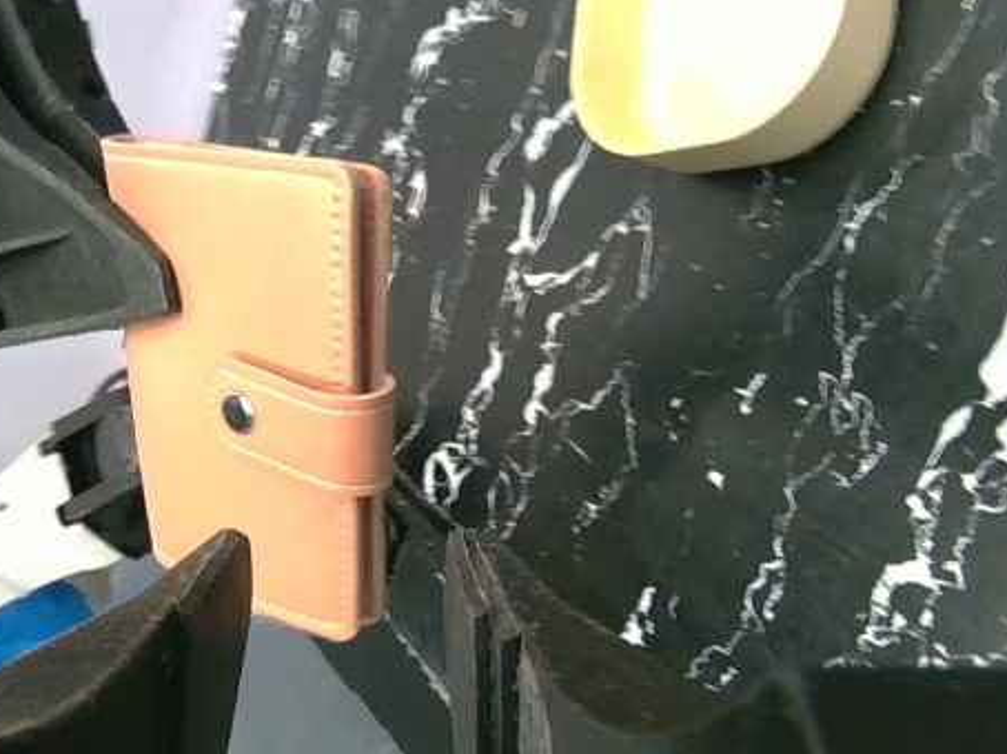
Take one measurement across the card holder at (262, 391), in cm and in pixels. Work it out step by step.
Actual span ≈ 10.8 cm
Edge pixels: (246, 148), (257, 612)
Span in pixels = √((257 − 246)² + (612 − 148)²) = 464 px
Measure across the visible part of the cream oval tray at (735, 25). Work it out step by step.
Actual span ≈ 10.7 cm
Edge pixels: (575, 38), (890, 38)
Span in pixels = 890 − 575 = 315 px
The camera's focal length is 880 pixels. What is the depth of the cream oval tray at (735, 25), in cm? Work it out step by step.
Distance = focal length × actual span ÷ span in pixels = 880 × 10.7 ÷ 315 = 29.9 cm
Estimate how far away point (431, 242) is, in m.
0.460
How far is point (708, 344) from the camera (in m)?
0.331
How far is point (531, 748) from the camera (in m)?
0.088
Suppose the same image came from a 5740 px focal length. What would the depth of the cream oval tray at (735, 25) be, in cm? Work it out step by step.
Distance = focal length × actual span ÷ span in pixels = 5740 × 10.7 ÷ 315 = 195.0 cm
